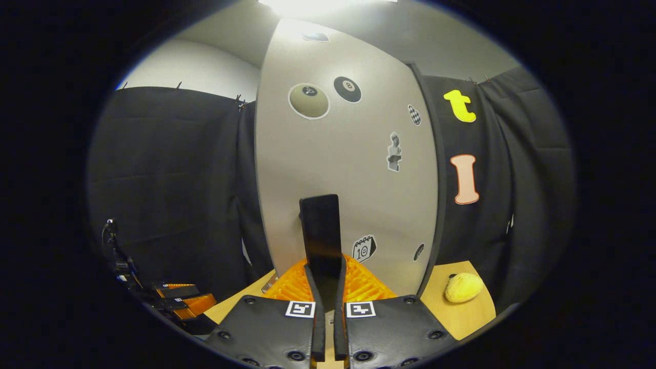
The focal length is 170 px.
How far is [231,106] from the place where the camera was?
25.18 inches

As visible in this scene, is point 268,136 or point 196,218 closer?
point 268,136

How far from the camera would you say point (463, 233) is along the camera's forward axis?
2.152 ft

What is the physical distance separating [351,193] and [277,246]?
0.09 m

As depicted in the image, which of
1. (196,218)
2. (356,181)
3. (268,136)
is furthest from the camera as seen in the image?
(196,218)

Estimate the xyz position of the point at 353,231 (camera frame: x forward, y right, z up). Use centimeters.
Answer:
(16.3, 2.6, -5.1)

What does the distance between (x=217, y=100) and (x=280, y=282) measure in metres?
0.95

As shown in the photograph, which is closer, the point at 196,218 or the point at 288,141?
the point at 288,141

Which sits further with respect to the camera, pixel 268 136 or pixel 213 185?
pixel 213 185

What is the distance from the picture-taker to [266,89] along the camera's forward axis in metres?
0.11

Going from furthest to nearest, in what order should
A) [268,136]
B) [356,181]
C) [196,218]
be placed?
[196,218] > [356,181] > [268,136]

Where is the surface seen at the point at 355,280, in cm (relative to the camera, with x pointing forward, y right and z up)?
(9.8, 1.9, -7.3)

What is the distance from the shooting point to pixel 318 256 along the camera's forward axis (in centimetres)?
12.3

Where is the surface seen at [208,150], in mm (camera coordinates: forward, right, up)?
(597, -560, 199)

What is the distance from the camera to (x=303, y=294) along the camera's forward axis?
80 millimetres

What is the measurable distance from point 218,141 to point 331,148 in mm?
738

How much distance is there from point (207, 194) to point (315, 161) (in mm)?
723

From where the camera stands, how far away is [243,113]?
2.198ft

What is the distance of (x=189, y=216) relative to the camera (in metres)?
0.55

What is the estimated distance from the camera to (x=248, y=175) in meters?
0.68

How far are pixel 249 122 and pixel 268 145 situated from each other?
72.9 centimetres

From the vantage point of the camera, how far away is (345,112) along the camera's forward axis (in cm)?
15.5

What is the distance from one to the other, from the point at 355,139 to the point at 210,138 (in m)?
0.76
